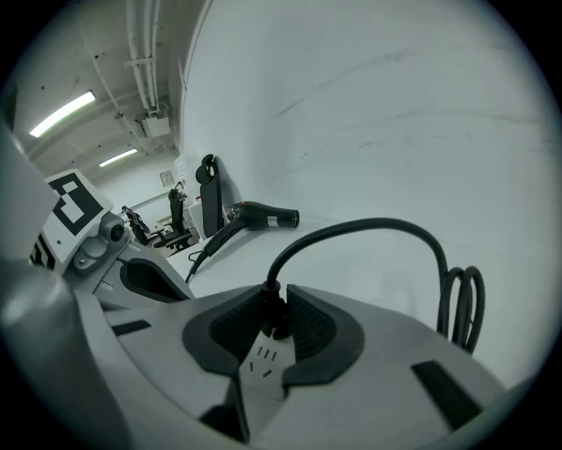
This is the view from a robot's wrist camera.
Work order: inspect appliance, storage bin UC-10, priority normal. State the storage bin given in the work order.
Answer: The storage bin is UC-10.
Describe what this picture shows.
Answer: A fisheye view shows a gripper holding a white power strip with a black plug in it, near a white surface with a black hair dryer, with office chairs and ceiling lights in the background.
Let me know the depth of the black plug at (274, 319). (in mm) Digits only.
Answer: 98
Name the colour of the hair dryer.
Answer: Black
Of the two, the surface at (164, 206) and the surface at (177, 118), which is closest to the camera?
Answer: surface at (177, 118)
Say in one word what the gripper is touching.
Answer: Plug
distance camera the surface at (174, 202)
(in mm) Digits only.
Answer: 1797
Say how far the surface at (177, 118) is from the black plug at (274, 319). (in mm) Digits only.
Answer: 3359
